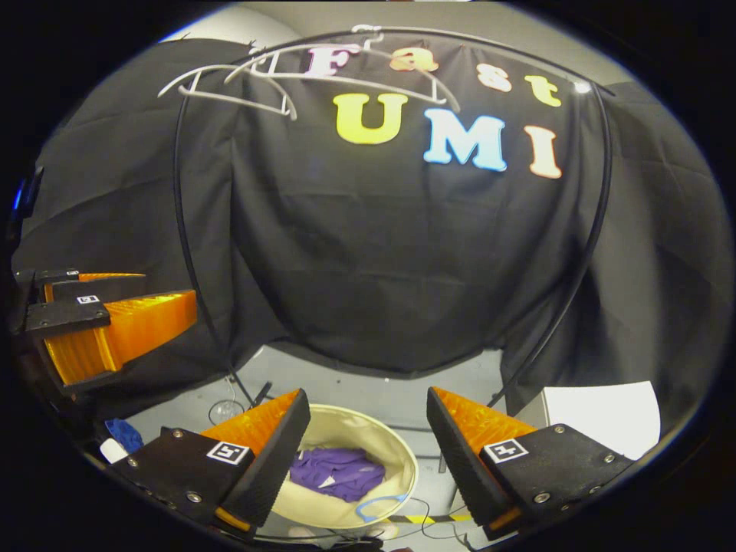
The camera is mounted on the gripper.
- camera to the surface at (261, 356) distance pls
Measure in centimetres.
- 113.1 centimeters
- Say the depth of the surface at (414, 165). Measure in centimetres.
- 89.7 centimeters
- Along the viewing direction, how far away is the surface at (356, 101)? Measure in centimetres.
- 84.4 centimeters
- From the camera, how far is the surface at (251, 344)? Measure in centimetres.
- 111.8 centimeters
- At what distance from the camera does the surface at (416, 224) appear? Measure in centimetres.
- 96.6 centimeters
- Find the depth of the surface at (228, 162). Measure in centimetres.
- 89.5 centimeters
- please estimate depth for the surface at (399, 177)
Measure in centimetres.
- 91.8 centimeters
